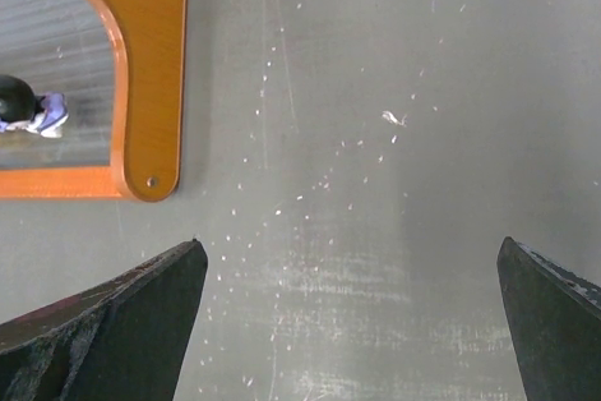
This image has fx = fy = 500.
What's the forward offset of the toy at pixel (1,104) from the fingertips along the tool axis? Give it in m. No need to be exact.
0.14

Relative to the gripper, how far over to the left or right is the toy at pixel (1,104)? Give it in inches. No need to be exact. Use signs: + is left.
8

